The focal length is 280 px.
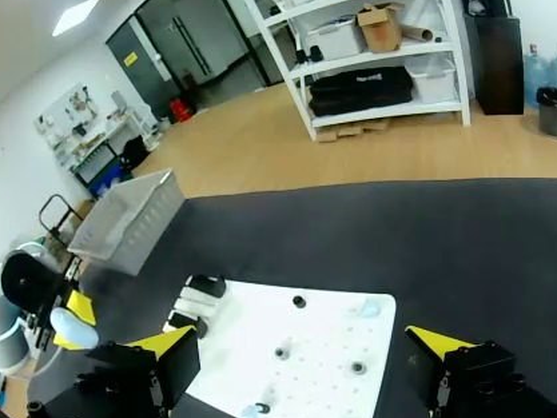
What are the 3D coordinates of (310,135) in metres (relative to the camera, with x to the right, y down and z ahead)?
(0.247, -0.593, 2.216)

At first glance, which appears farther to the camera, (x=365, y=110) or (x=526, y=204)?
(x=365, y=110)

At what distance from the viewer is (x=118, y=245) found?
465 millimetres

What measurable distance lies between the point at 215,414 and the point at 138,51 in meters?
5.030

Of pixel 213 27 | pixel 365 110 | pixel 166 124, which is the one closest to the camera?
pixel 365 110

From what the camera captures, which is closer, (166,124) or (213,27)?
(213,27)

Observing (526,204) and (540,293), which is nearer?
(540,293)

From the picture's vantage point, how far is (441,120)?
5.410ft

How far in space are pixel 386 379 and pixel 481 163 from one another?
4.918 ft

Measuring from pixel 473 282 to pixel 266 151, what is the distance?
2.194 m

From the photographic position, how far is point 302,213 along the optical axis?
0.412 meters

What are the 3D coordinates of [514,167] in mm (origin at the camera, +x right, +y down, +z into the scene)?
(1237, -257, 1106)

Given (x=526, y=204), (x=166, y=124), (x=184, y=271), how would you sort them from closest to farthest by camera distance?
(x=526, y=204)
(x=184, y=271)
(x=166, y=124)

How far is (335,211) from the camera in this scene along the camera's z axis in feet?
1.254

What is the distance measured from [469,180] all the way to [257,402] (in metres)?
0.367

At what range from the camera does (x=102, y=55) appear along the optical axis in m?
3.639

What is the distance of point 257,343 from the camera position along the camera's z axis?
0.283 meters

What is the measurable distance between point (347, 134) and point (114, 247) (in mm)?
1791

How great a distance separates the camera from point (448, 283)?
0.237 m

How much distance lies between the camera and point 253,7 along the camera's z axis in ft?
4.885

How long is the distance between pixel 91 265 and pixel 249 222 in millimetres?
531

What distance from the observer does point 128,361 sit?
0.220 ft

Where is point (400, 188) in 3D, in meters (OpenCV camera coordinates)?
(0.164, -0.029, 0.360)
